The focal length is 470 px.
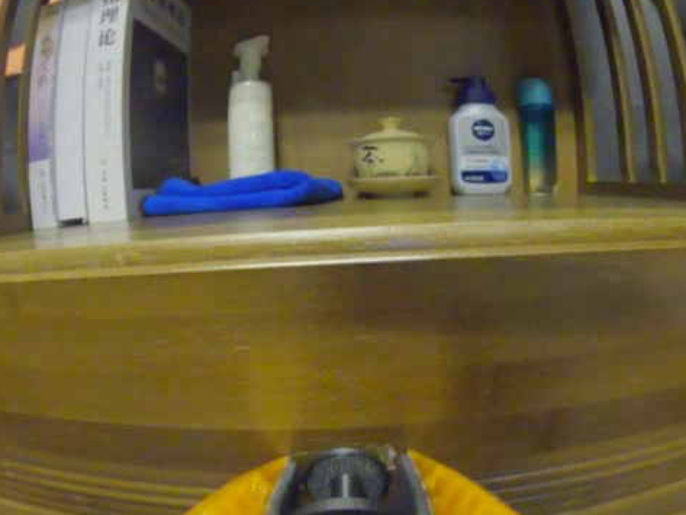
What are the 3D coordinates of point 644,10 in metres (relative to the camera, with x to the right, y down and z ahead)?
(0.252, -0.246, 0.276)

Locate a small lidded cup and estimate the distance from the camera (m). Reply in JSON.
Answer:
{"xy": [392, 157], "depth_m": 0.388}

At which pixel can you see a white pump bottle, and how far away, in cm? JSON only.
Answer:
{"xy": [251, 110], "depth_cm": 41.8}

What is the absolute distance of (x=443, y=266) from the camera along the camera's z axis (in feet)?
0.384

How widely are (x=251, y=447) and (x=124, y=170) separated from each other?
27.4 cm

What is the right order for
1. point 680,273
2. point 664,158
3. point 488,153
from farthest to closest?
point 488,153 > point 664,158 > point 680,273

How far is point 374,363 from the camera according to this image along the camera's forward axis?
0.396ft

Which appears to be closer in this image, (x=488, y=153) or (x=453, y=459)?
(x=453, y=459)

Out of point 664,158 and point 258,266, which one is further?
point 664,158

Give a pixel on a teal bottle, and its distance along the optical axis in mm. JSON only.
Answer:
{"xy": [537, 135], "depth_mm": 437}

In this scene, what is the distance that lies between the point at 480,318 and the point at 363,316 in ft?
0.102

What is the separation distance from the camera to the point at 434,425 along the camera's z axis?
4.84 inches

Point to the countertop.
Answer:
(343, 237)

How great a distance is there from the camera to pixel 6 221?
11.58 inches

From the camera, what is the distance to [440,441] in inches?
4.87

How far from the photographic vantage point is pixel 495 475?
125 mm

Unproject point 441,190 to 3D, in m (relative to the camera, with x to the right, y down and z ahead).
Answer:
(0.097, -0.076, 0.452)

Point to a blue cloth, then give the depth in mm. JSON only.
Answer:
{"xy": [241, 192], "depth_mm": 337}

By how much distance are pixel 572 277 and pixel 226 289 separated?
9.3cm

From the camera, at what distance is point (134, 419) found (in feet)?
0.405

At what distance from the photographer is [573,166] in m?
0.451

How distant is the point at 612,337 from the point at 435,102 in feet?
1.295
